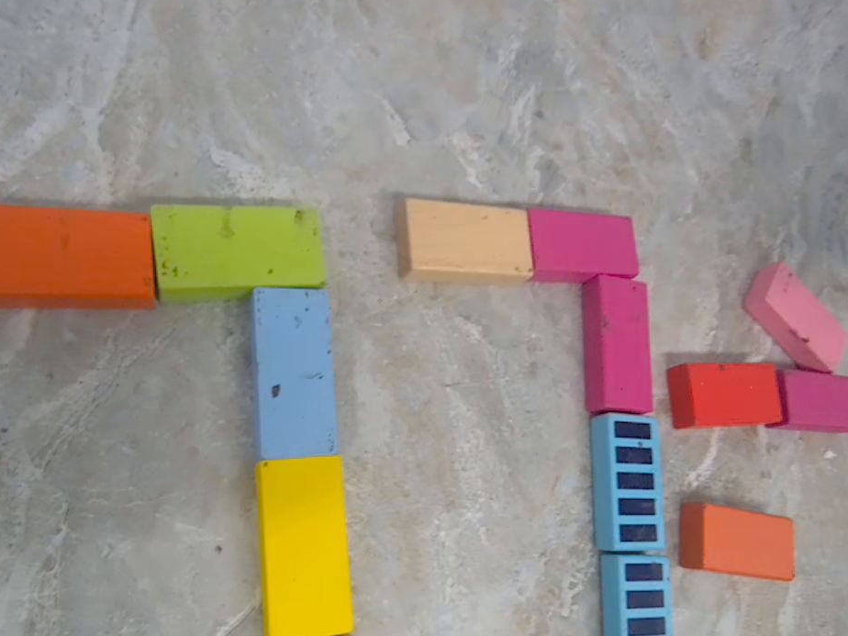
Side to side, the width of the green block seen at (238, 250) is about 3.2 centimeters.
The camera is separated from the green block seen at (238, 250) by 22.8 centimeters.
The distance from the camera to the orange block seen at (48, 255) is 20.5 centimeters.
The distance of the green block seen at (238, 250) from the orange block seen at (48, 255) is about 6.1 centimeters.
